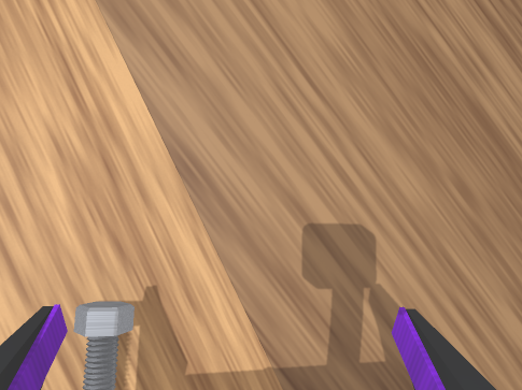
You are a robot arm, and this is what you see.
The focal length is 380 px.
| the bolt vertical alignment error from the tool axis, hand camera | 1.3 inches down. |
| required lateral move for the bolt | Left. |
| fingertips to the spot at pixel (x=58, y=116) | 4.6 inches. |
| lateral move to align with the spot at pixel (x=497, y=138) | 6.1 inches right. |
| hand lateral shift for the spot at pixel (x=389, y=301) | 3.0 inches right. |
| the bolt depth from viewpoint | 5.5 inches. |
